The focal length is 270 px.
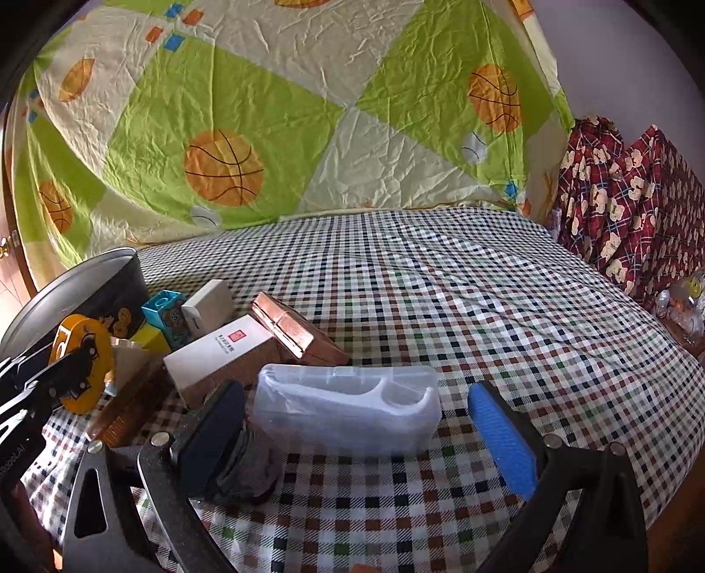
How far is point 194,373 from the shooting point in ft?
0.474

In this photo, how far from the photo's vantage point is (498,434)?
79 millimetres

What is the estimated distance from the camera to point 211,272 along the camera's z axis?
0.337m

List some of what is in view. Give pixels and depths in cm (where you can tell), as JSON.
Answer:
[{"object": "clear plastic case", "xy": [348, 410]}, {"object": "checked sheet", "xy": [485, 287], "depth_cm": 26.5}, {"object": "basketball-print cloth", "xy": [265, 110], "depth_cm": 36.5}]

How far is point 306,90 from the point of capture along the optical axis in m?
0.358

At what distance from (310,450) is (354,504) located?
0.129ft

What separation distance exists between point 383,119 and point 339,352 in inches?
17.18

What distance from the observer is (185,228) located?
1.565ft

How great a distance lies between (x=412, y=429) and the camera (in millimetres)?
103

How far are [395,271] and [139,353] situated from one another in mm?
259

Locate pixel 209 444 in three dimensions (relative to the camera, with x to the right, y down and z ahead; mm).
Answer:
(-49, 47, 73)

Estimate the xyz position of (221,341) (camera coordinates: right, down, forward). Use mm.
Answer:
(-93, 26, 171)

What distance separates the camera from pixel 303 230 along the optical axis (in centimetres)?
44.7

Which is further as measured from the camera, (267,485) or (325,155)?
(325,155)

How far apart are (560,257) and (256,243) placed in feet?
1.617

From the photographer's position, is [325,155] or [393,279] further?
[325,155]

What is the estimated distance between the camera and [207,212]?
46.1 centimetres

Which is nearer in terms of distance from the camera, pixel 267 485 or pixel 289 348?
pixel 267 485
